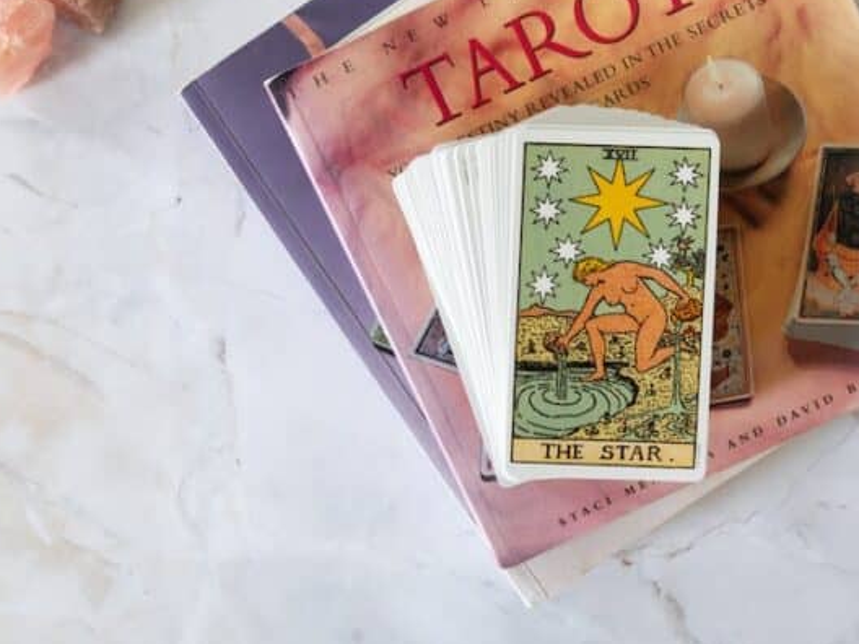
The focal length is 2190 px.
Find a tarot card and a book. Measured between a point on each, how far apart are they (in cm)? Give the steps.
Tarot card: pixel (612, 301), depth: about 72.5 cm
Book: pixel (640, 57), depth: about 77.6 cm
Offset in the image plane: about 8.6 cm
Depth offset = 77.6 - 72.5 = 5.1 cm
Distance = sqrt(offset in the image plane^2 + depth offset^2) = sqrt(8.6^2 + 5.1^2) = 10.0 cm
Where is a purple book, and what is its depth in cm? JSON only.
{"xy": [368, 2], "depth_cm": 79.9}
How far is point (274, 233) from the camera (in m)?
0.814
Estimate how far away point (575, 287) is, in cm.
72.4
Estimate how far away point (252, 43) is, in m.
0.800
